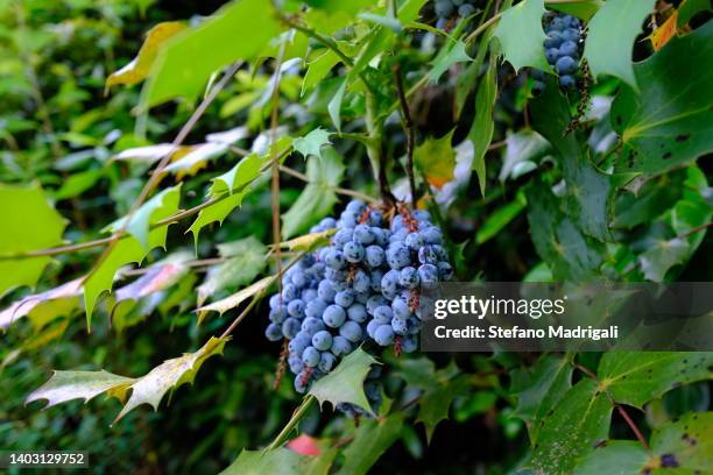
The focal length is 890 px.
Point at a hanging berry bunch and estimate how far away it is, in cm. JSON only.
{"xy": [357, 291], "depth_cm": 54.4}
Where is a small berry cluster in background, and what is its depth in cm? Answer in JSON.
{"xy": [560, 50], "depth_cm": 56.8}
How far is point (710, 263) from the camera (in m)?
0.641
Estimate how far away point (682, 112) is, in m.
0.501
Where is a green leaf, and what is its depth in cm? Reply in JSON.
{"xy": [576, 168], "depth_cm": 58.2}
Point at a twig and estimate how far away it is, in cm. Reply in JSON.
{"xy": [275, 162], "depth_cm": 49.3}
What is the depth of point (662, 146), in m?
0.511
